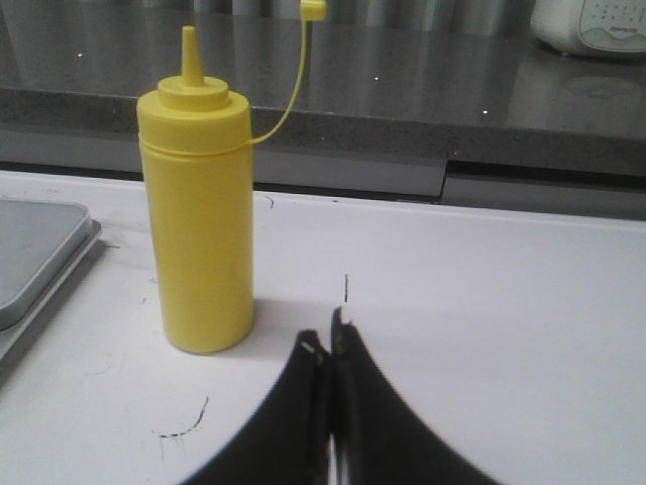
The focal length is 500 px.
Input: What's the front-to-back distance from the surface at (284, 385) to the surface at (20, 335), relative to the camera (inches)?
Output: ~9.9 inches.
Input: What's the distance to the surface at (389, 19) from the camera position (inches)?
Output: ~41.7 inches.
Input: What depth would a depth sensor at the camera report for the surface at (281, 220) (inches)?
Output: ~19.7 inches.
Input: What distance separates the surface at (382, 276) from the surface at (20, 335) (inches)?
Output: ~10.7 inches.
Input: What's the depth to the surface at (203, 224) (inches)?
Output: ~11.1 inches.
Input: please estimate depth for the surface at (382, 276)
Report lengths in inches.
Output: ~16.9 inches.
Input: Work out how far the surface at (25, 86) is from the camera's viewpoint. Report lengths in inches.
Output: ~20.1 inches.
